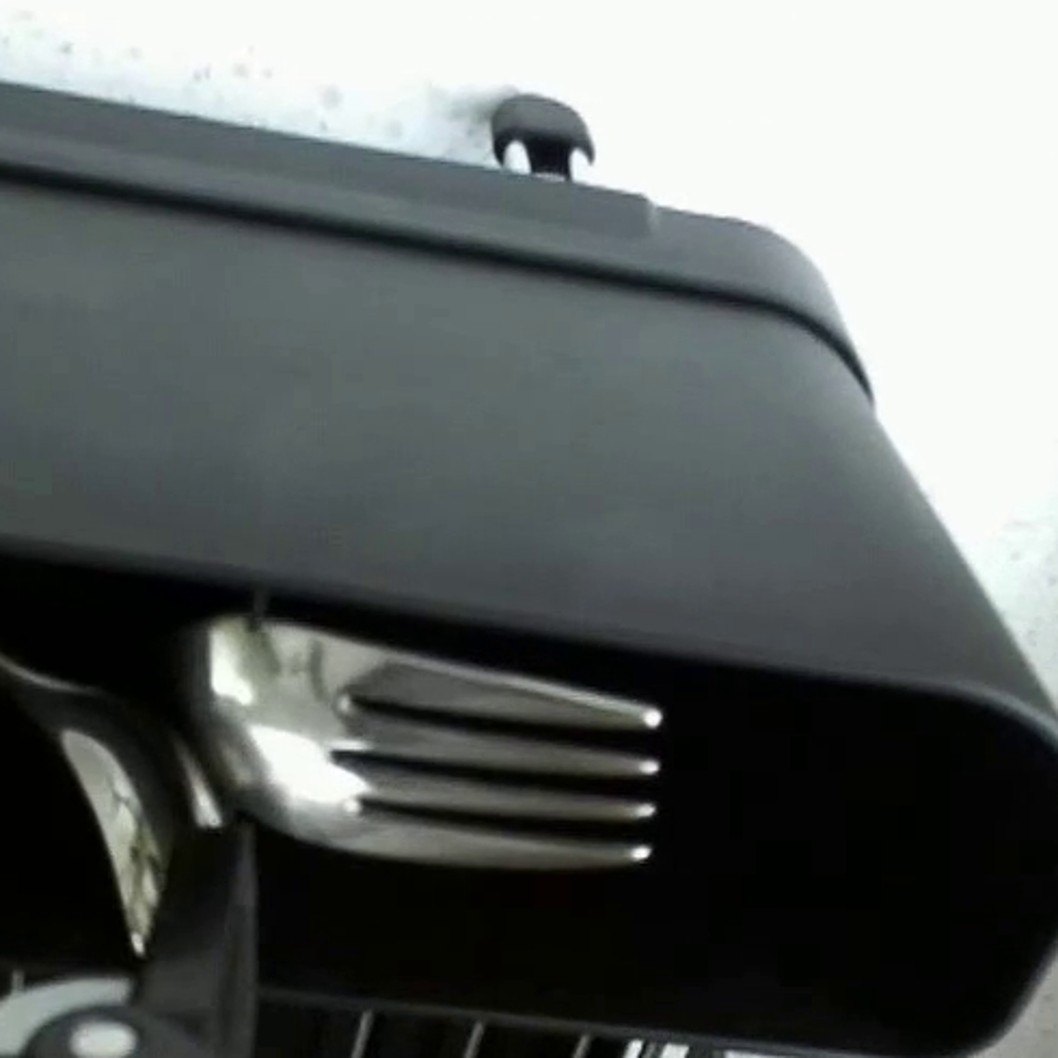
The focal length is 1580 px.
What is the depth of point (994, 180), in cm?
32.7
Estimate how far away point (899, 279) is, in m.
0.340
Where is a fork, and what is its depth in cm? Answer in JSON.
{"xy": [387, 754], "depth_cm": 16.7}
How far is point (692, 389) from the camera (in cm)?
21.8
